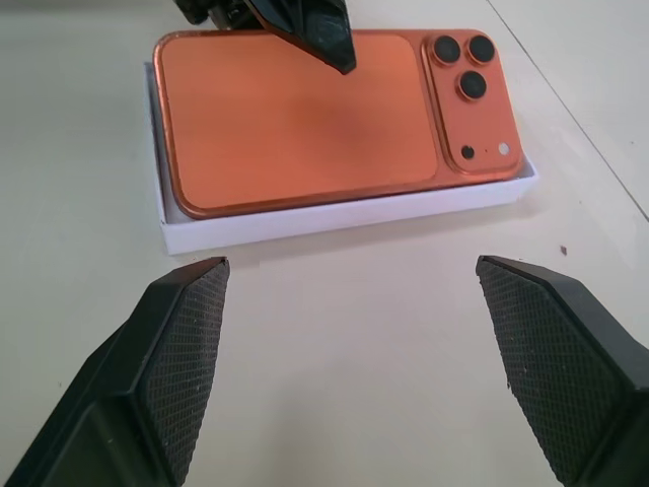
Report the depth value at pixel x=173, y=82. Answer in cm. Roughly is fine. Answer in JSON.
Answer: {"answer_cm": 15}
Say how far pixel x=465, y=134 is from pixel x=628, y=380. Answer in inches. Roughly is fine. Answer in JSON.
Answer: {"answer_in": 6}
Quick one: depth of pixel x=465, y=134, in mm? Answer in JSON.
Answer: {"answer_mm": 187}
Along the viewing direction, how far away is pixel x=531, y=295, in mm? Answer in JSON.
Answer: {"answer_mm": 77}
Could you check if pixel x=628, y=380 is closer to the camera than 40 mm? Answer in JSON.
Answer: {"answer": false}
